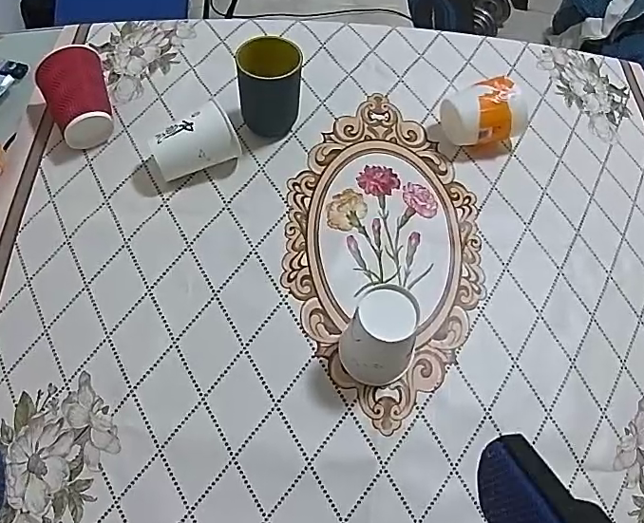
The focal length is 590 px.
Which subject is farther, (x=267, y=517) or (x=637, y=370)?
(x=637, y=370)

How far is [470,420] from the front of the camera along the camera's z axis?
1.785ft

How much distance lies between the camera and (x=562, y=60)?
0.809 meters

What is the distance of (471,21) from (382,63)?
46.63 inches

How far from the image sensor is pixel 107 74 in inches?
28.60

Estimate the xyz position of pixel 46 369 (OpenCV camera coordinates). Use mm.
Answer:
(-274, 110, 531)

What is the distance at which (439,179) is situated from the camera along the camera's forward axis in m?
0.676

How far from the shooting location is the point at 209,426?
20.57 inches

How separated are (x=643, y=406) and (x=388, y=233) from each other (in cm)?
35.0

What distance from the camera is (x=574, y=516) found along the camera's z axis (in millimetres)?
85

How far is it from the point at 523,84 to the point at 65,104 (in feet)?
2.008

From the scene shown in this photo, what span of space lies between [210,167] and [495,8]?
5.387 ft

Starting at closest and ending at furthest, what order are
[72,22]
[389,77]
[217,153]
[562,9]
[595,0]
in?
[217,153] → [389,77] → [72,22] → [595,0] → [562,9]

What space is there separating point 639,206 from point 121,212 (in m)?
0.650

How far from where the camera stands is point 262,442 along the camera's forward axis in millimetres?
520

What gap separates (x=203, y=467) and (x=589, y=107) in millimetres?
696

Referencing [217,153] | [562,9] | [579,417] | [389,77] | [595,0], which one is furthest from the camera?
[562,9]

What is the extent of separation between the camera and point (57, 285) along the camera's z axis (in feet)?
1.891

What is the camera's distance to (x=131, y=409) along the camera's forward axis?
0.522 metres

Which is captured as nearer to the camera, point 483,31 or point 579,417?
point 579,417

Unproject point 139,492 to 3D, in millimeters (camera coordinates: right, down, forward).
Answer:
(-162, 212, 485)

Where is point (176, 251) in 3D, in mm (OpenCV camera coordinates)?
(-154, -11, 607)

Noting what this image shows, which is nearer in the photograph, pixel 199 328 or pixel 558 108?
pixel 199 328
